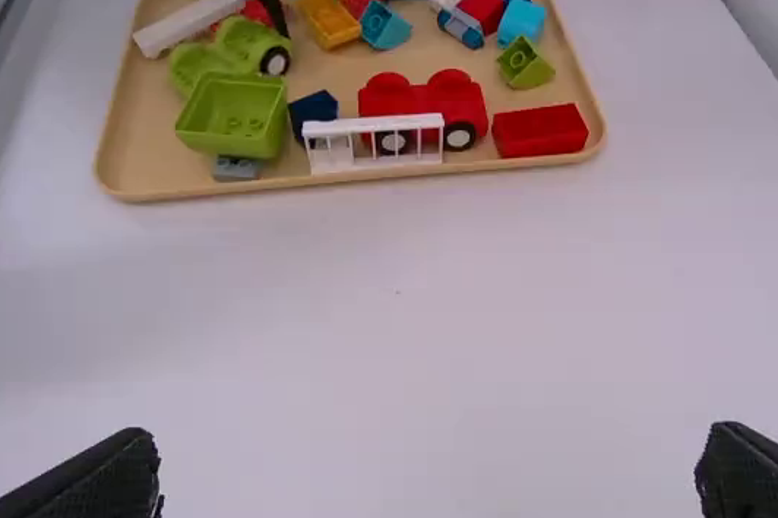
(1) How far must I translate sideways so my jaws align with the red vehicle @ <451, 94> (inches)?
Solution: It's 0.6 in to the right.
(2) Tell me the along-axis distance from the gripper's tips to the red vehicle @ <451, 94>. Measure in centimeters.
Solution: That'd be 36.6 cm.
